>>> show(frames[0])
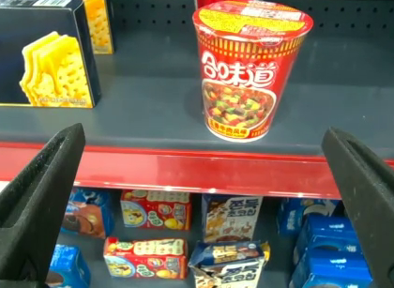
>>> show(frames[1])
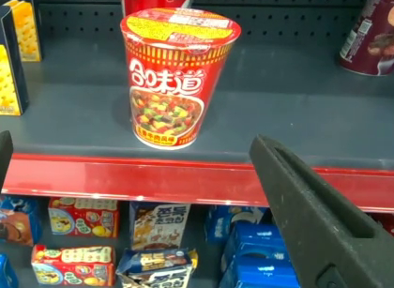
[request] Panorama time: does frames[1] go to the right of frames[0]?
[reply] yes
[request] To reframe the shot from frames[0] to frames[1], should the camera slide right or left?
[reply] right
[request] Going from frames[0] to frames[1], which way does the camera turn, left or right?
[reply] right
